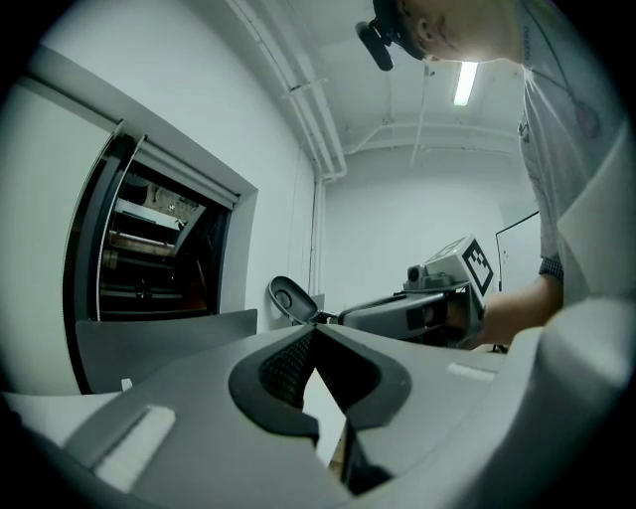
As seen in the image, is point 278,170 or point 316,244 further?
point 316,244

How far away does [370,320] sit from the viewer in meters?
0.13

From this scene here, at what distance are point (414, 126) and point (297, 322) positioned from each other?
305.7 cm

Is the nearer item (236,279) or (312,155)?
(236,279)

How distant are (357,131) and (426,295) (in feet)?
9.29

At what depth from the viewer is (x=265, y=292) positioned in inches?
40.35

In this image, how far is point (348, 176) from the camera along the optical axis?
7.558 feet

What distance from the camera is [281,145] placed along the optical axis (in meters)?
1.25

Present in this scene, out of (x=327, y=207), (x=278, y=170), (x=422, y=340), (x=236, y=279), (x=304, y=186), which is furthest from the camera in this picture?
(x=327, y=207)

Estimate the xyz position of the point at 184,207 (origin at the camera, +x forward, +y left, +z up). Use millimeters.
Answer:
(755, 833, 280)

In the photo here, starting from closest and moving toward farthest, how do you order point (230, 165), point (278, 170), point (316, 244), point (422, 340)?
1. point (422, 340)
2. point (230, 165)
3. point (278, 170)
4. point (316, 244)

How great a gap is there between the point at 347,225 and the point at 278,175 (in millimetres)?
1253

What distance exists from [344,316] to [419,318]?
75 millimetres

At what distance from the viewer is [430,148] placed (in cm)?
181.0

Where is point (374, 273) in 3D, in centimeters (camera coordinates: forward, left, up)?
(189.0, -77.8, -30.0)

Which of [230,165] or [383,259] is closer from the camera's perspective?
[230,165]

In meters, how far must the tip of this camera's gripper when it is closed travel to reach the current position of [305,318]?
1.10

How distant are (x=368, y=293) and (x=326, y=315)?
911 millimetres

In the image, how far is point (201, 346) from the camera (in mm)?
471

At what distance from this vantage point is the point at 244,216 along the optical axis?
953 mm

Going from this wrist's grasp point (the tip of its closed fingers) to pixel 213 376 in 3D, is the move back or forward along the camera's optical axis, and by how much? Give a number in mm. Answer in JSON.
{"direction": "back", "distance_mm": 65}

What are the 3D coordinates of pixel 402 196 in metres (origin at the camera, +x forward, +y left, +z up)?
(1.936, -1.281, 0.802)

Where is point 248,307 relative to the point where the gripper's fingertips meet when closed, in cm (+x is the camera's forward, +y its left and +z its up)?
(74.5, 41.9, -29.9)

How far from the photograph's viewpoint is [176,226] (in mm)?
718

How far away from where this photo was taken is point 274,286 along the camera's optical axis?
112.0cm

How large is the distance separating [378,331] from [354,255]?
196.1cm

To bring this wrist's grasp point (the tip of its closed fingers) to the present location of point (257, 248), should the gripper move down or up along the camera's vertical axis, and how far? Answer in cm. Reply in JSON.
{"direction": "up", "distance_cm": 7.4}
